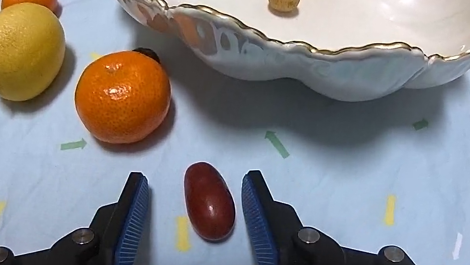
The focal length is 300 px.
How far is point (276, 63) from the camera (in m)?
0.104
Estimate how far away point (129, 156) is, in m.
0.139
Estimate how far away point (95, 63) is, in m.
0.134
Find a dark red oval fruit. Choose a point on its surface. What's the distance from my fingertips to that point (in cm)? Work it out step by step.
Where the fingertips would meet: pixel (196, 183), depth ≈ 12.9 cm
Dark red oval fruit: pixel (209, 207), depth ≈ 10.8 cm
Forward = object depth - fingertip depth = 10.8 - 12.9 = -2.1 cm
Right of the fingertips ≈ 0.5 cm
Down from the fingertips ≈ 0.4 cm
Distance = √(forward² + right² + down²) = √((-2.1)² + 0.5² + 0.4²) = 2.2 cm
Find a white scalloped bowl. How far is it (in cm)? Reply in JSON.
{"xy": [334, 69], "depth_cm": 9.4}
